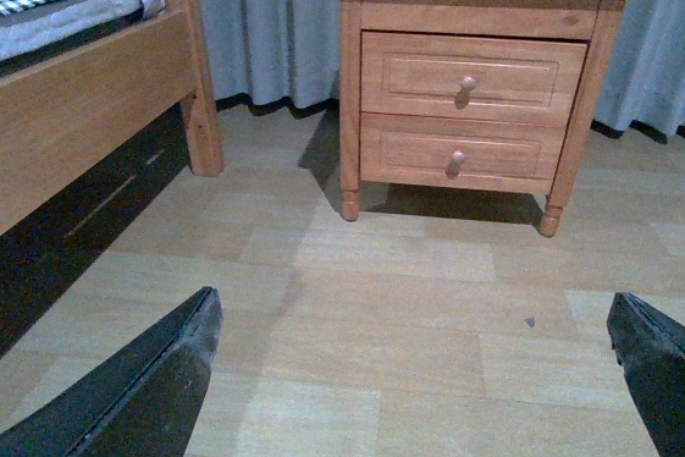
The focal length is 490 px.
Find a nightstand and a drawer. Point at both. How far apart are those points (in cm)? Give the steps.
Nightstand: at (474, 59), depth ≈ 80.7 cm
Drawer: at (438, 76), depth ≈ 82.7 cm
Difference in the image plane ≈ 6.1 cm
Depth difference = 82.7 - 80.7 = 2.0 cm
Distance = sqrt(difference in the image plane^2 + depth difference^2) = sqrt(6.1^2 + 2.0^2) = 6.4 cm
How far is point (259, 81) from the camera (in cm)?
134.5
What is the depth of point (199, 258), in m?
0.914
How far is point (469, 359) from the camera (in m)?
0.717
